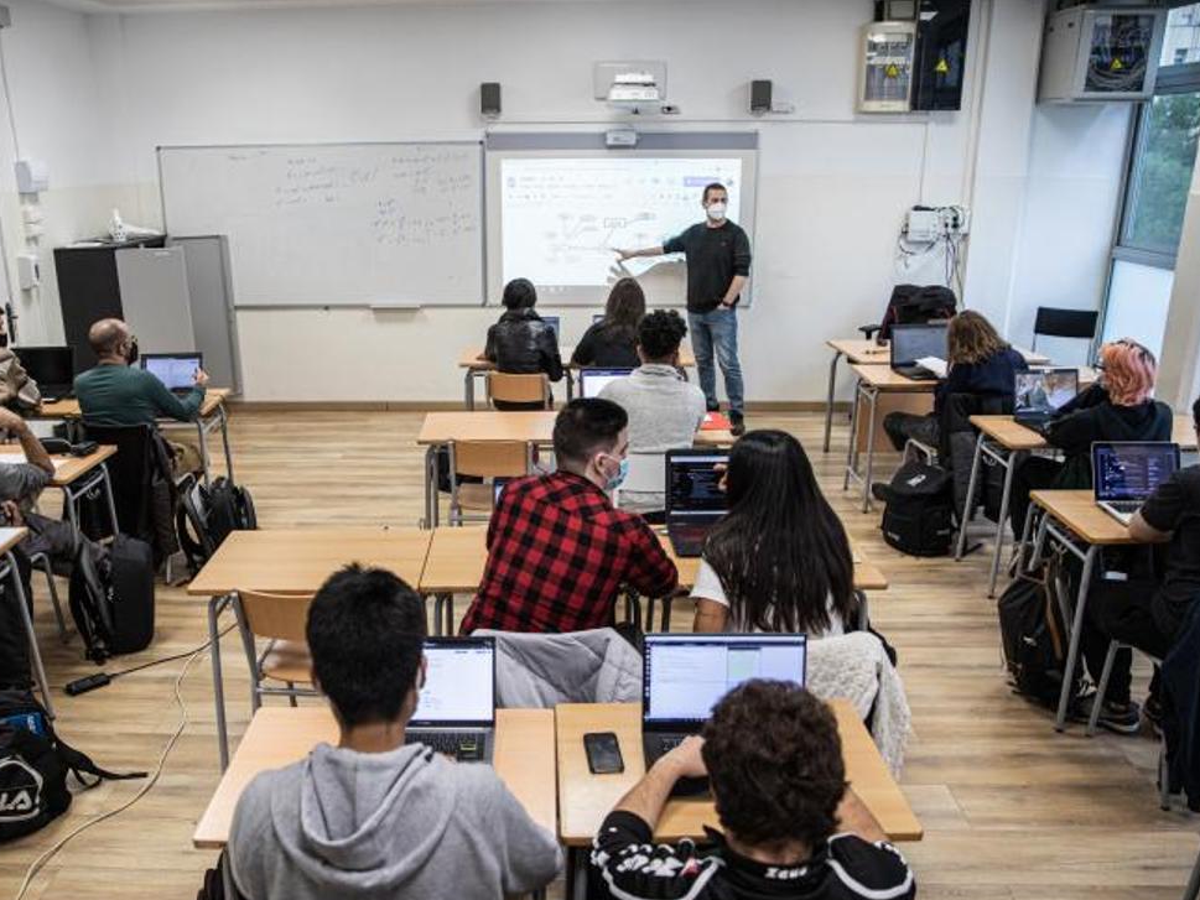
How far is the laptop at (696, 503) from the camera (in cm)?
348.6
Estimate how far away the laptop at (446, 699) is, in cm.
236.9
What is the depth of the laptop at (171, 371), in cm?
573.4
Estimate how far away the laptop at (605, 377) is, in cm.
514.5
